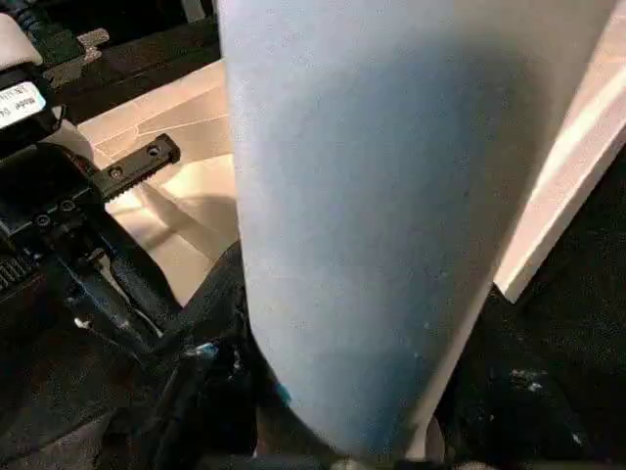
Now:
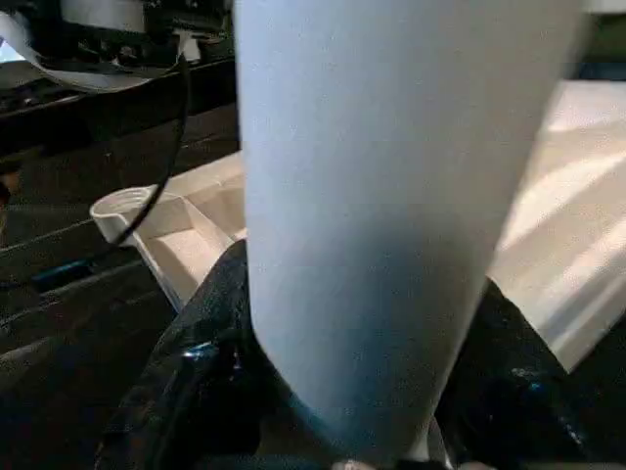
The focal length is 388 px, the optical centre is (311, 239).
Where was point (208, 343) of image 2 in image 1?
on the gripper
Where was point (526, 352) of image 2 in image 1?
on the gripper
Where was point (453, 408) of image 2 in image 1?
on the gripper
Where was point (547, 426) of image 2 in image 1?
on the gripper
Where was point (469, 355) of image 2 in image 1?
on the gripper
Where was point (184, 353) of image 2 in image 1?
on the gripper
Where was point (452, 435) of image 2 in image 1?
on the gripper
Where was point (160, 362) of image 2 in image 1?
on the gripper
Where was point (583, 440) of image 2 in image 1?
on the gripper
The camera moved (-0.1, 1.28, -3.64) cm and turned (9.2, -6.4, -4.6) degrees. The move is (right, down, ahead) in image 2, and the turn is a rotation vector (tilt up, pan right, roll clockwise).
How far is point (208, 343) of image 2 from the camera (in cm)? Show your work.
Match in image 1: it moves with the camera, so can't triangulate
Depth ≈ 6.5 cm
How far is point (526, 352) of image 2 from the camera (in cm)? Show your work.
Match in image 1: it moves with the camera, so can't triangulate
Depth ≈ 6.3 cm
